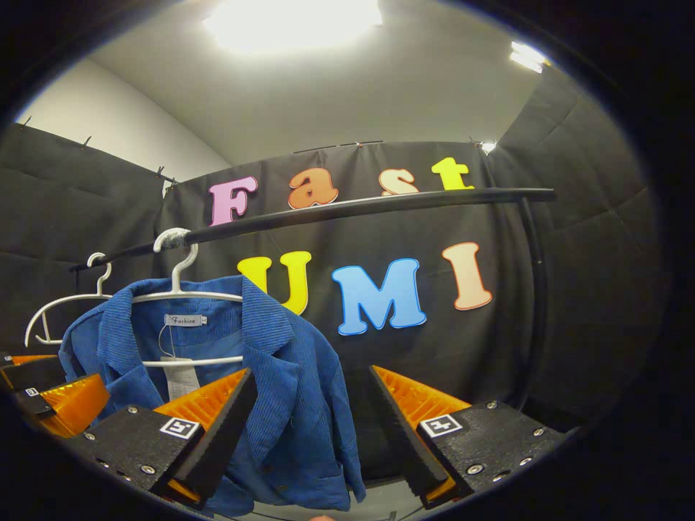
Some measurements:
| the jacket at (281, 391) depth value | 21.7 centimeters |
| the surface at (277, 293) depth value | 88.1 centimeters |
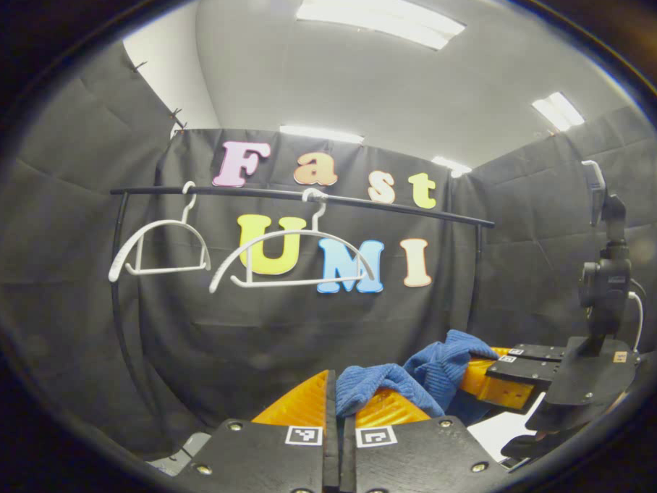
| the surface at (383, 114) depth value | 241.6 centimeters |
| the surface at (362, 232) depth value | 113.4 centimeters |
